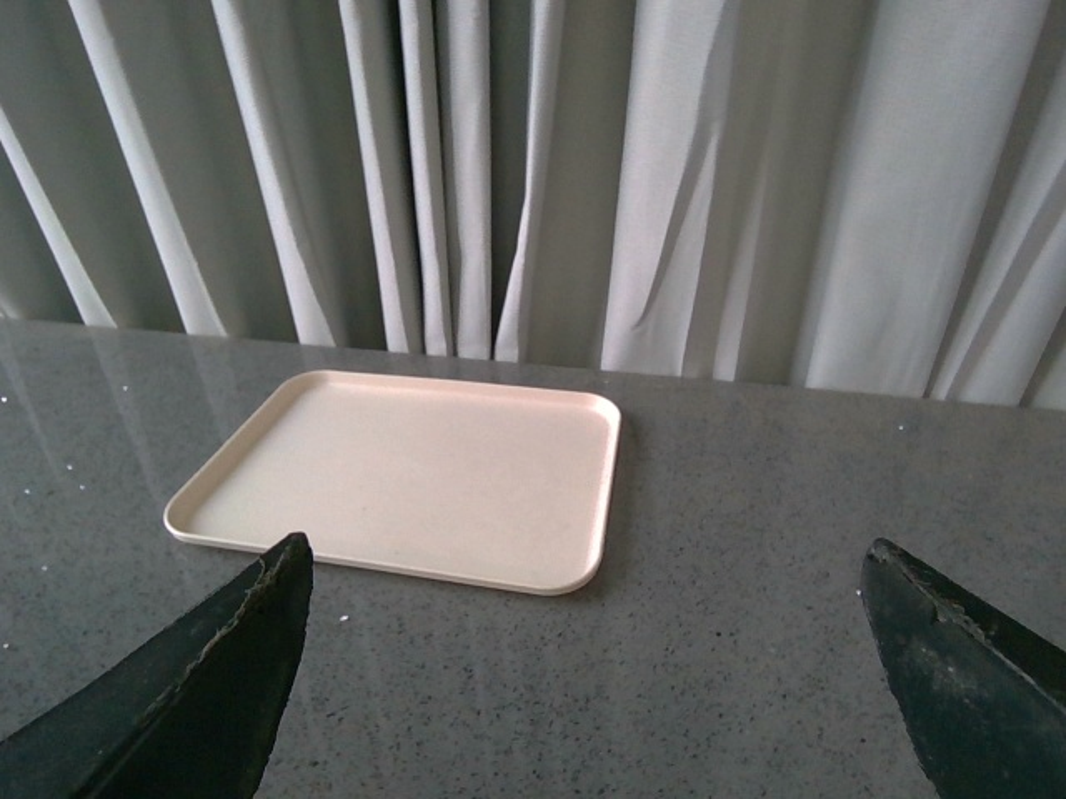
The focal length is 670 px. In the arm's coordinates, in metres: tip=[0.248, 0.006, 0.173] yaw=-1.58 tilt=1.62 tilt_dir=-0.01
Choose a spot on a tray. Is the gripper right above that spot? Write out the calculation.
Tray: at (400, 475)
Where the gripper would land: below the image
Error right in the image ≈ -0.117 m
Error up in the image ≈ 0.349 m
Image right, in the arm's axes = (cos(yaw), sin(yaw)) = (cos(-1.58), sin(-1.58)) = (-0.009, -1.000)
Image up, in the arm's axes = (-sin(yaw), cos(yaw)) = (1.000, -0.009)
Move = error right × image right + error up × image up = -0.117 × (-0.009, -1.000) + 0.349 × (1.000, -0.009) = (0.350, 0.114) m
Target = tip + move = (0.248, 0.006) + (0.350, 0.114) = (0.598, 0.120) m
Length of the move = √(0.350² + 0.114²) = 0.368 m
Lined up (within 0.02 m)? 0.368 ≥ 0.02, so no
